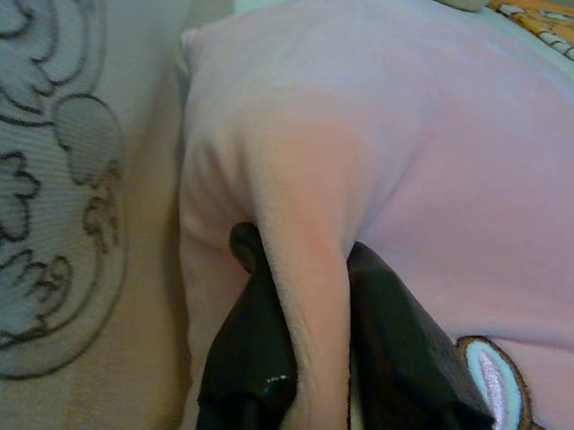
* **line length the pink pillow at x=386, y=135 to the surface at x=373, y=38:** 63 millimeters
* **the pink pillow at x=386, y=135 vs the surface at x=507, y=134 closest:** the pink pillow at x=386, y=135
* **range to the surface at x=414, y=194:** 113 millimeters
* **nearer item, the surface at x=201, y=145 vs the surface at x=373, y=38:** the surface at x=201, y=145
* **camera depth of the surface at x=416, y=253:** 110 millimeters
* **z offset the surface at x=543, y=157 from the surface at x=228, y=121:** 37 millimeters
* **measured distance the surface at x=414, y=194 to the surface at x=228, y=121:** 60 millimeters
